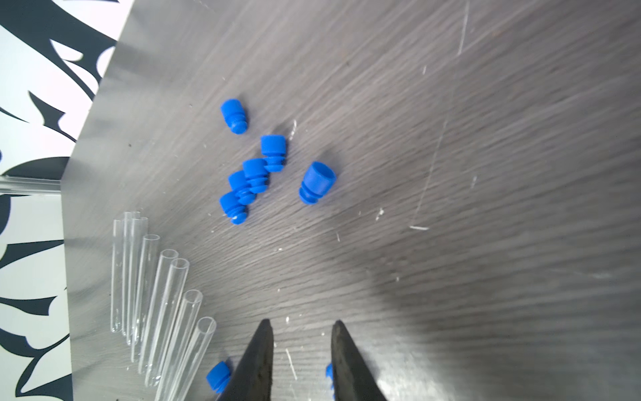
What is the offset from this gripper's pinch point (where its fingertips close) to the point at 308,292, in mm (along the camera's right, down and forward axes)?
(-1, 0, 39)

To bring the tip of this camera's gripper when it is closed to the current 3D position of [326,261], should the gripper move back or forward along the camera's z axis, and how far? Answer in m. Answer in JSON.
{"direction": "forward", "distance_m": 0.033}

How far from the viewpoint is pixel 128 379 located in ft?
0.988

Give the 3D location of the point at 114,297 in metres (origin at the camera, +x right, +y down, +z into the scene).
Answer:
(-0.284, 0.129, 0.326)

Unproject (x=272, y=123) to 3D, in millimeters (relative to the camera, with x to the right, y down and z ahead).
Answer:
(-25, -51, 155)

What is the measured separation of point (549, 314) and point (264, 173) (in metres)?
0.142

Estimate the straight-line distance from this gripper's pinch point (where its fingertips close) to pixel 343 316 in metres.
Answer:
0.032

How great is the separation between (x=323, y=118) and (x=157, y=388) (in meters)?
0.319

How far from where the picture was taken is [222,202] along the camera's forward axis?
0.528 feet

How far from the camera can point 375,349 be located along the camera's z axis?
110 mm

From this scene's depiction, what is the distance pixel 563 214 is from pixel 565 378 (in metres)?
0.050

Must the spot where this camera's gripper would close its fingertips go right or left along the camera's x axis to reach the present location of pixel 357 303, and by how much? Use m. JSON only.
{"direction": "right", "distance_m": 0.024}

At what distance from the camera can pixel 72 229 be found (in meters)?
0.546

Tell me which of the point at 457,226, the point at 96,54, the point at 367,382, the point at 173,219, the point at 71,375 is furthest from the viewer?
the point at 71,375

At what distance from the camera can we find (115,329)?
1.065ft

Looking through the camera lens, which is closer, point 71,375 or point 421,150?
point 421,150

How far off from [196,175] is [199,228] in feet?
0.151

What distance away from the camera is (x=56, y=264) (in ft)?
1.945

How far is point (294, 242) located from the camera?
14.2 centimetres

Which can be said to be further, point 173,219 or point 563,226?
point 173,219

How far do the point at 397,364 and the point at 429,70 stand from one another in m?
0.125

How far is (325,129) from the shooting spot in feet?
0.428

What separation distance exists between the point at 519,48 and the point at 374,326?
12.2 cm

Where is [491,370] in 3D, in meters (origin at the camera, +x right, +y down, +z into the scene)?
(0.068, 0.059, 0.084)

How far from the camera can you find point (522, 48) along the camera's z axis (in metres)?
0.081

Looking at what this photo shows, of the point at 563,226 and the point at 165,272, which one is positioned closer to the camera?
the point at 563,226

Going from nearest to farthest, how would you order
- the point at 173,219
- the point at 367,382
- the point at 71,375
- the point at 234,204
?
the point at 367,382
the point at 234,204
the point at 173,219
the point at 71,375
